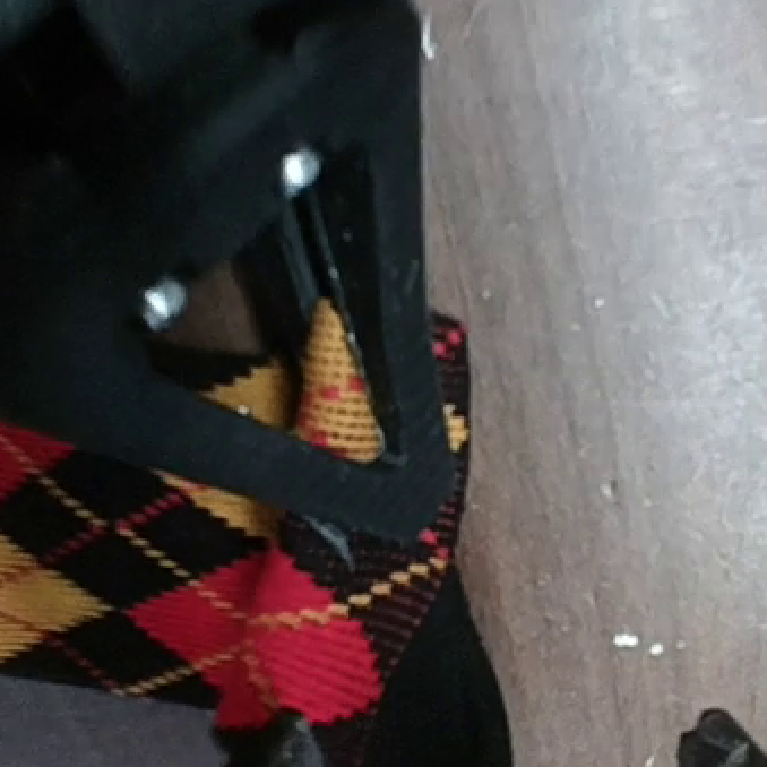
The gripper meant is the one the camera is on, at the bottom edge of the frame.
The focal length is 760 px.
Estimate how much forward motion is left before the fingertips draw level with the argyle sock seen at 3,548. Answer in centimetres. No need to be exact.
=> About 4 centimetres along the axis.
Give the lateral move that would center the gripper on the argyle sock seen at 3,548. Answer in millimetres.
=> Roughly 104 millimetres left for the argyle sock seen at 3,548.
